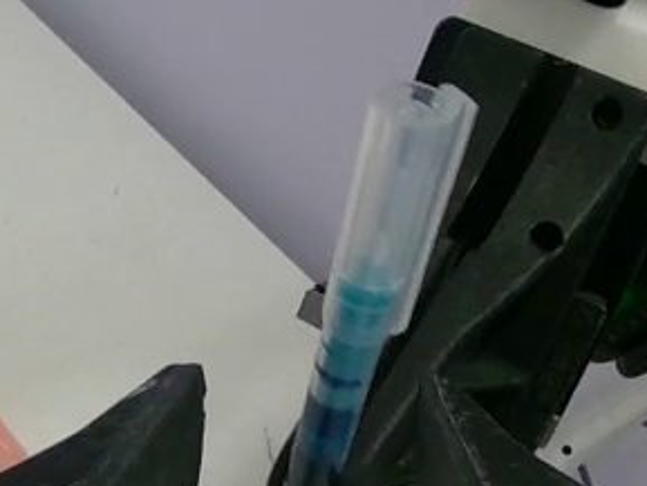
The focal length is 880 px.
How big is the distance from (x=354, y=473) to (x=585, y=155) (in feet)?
0.305

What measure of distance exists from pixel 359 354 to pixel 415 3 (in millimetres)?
719

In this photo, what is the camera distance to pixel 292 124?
0.895 m

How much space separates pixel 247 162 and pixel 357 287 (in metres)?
0.810

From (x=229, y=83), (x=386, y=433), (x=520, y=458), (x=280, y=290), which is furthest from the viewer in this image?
(x=229, y=83)

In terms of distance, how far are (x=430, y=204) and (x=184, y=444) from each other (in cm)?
5.3

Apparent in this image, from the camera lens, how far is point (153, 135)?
0.906 meters

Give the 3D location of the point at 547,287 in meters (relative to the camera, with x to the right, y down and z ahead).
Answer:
(0.054, 0.011, 0.212)

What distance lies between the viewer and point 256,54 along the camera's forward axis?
2.919 feet

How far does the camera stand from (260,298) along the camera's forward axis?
0.822 meters

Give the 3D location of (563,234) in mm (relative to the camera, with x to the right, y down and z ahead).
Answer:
(54, -2, 199)

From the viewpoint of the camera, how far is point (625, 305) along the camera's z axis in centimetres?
33.0

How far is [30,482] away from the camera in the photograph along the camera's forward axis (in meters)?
0.092

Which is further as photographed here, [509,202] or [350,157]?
[350,157]

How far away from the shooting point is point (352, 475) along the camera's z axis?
162mm

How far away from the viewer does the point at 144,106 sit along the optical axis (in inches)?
37.75

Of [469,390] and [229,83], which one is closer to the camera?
[469,390]

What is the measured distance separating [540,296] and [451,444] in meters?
0.111

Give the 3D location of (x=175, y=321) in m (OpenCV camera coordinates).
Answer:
(-0.122, 0.065, 0.729)

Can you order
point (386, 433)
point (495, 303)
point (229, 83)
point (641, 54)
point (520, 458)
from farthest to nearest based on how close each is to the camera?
point (229, 83) → point (641, 54) → point (495, 303) → point (386, 433) → point (520, 458)

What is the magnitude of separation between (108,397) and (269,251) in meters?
0.291

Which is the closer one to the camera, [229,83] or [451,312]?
[451,312]

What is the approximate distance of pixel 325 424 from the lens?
14.7cm
